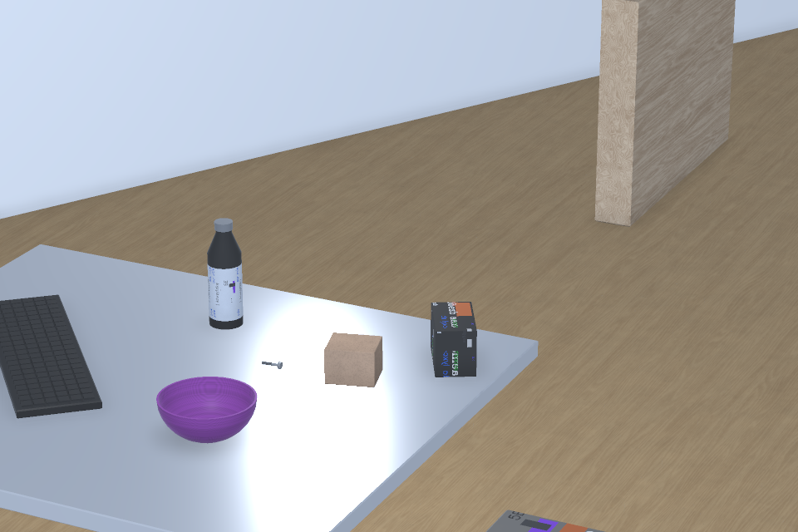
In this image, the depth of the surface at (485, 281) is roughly 6.04 metres.
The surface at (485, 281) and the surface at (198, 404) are 2.37 metres apart.
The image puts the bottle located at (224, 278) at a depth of 4.01 metres.
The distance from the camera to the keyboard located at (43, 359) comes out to 3.90 metres.
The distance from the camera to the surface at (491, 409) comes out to 5.37 metres.
